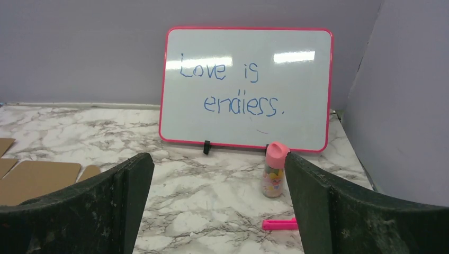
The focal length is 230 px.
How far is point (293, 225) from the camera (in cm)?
42.1
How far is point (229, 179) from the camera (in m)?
0.52
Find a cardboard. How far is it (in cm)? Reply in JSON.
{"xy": [36, 178], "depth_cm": 53.0}
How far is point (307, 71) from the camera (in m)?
0.55
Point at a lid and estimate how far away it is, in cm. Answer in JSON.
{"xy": [278, 150], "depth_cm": 41.2}
